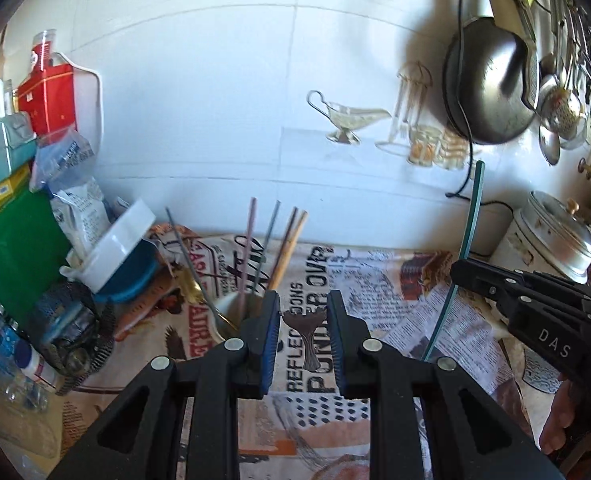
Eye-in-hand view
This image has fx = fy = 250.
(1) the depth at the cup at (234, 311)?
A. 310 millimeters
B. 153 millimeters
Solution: A. 310 millimeters
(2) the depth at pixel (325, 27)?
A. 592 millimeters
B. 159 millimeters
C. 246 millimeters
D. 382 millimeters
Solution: C. 246 millimeters
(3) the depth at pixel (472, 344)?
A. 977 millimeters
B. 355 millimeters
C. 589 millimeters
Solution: B. 355 millimeters
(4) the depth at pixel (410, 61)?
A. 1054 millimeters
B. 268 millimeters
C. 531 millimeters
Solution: B. 268 millimeters
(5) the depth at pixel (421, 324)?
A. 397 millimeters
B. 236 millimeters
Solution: A. 397 millimeters
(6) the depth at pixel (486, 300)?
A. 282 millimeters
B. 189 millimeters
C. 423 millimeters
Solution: C. 423 millimeters
